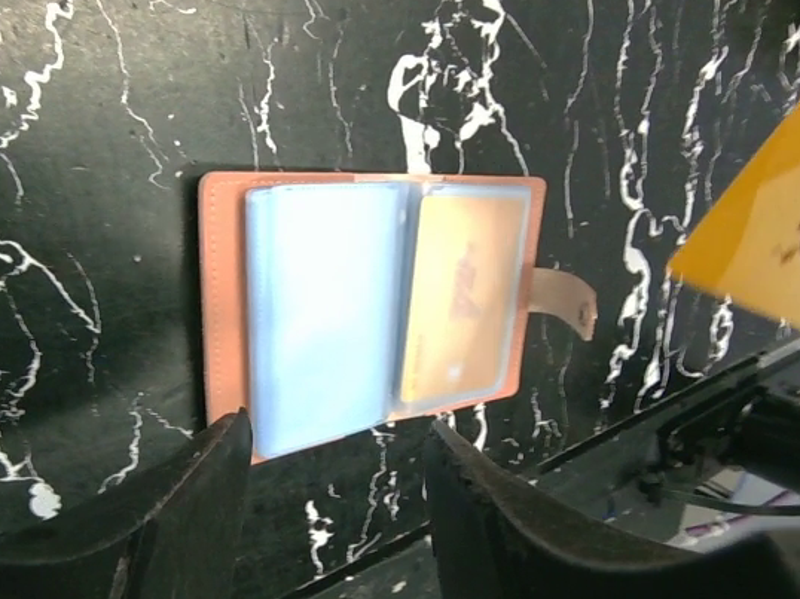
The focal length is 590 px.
How long does the orange credit card at (469,241) measure from end to end?
=> 9.0 cm.
Quick one: depth of the orange credit card at (469,241)?
=> 23.7 cm.
